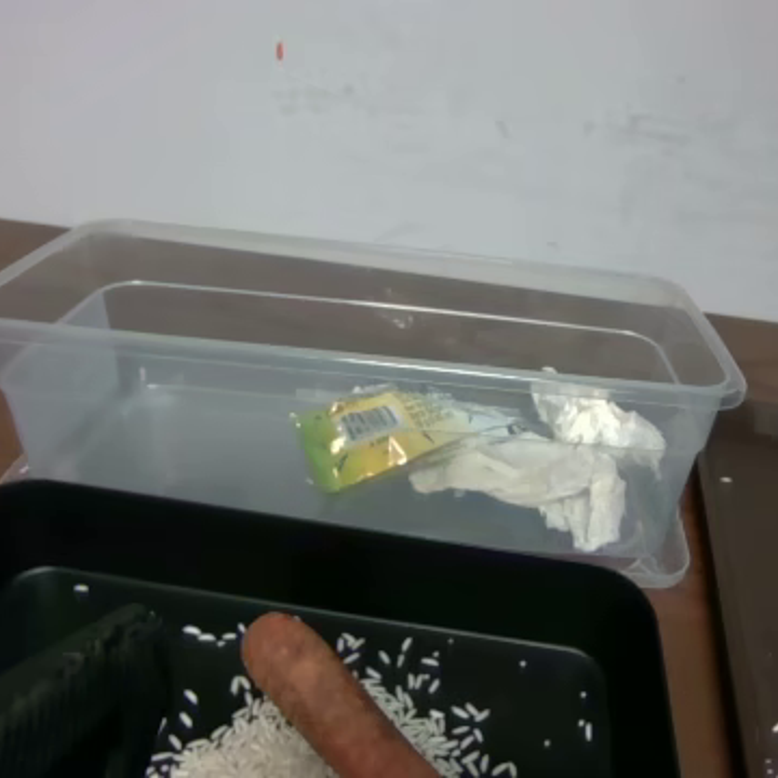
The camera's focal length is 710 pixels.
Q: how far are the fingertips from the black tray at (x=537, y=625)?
~21 centimeters

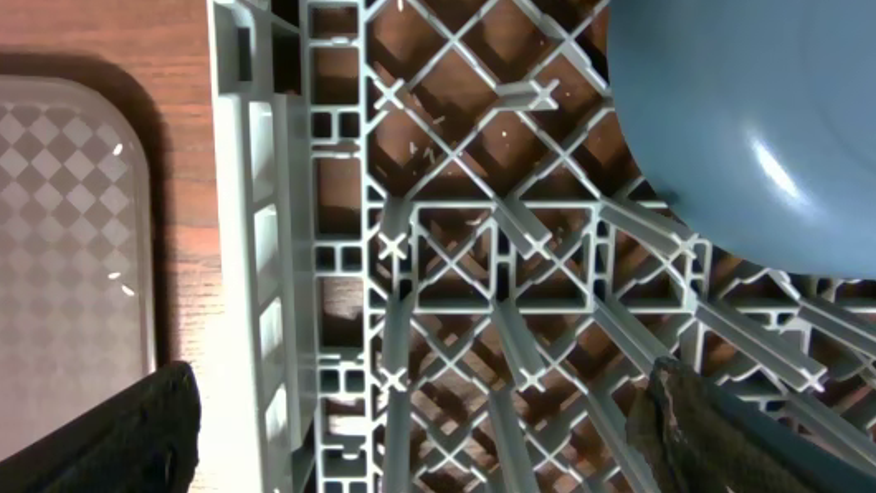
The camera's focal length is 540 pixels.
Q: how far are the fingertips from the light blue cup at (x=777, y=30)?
~16 centimeters

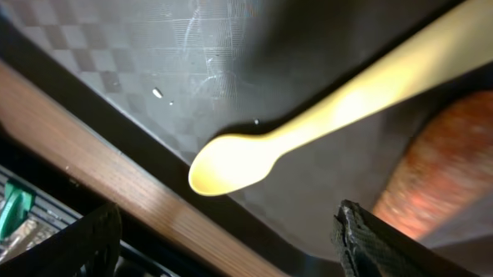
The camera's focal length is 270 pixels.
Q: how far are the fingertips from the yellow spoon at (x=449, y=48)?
~9 centimeters

